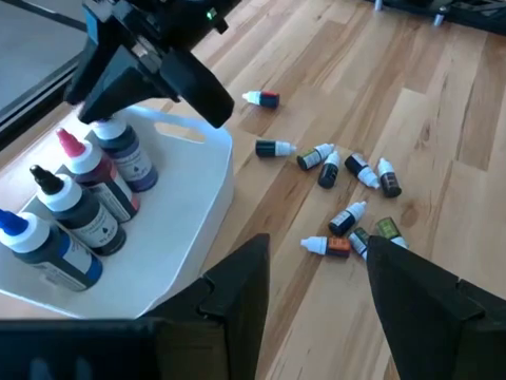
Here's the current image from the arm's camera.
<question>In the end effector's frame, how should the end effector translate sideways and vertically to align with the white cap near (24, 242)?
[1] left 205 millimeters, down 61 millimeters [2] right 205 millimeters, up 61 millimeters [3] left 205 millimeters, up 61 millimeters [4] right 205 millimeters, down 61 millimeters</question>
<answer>[1] left 205 millimeters, down 61 millimeters</answer>
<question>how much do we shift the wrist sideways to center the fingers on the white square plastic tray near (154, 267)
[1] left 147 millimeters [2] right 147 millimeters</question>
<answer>[1] left 147 millimeters</answer>
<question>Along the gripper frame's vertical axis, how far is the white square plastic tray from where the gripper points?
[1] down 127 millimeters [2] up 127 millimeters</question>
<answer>[1] down 127 millimeters</answer>
